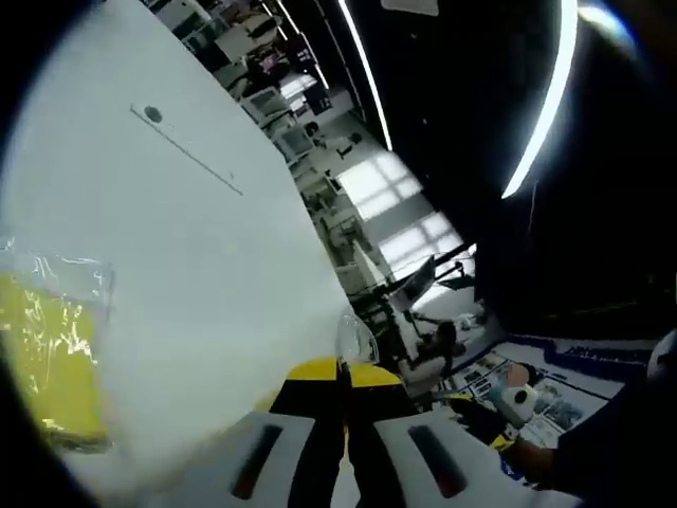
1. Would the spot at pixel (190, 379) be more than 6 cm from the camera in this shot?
Yes
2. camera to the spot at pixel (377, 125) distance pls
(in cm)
552.8
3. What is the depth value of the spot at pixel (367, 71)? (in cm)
322.1
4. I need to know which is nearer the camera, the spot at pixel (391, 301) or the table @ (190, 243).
table @ (190, 243)
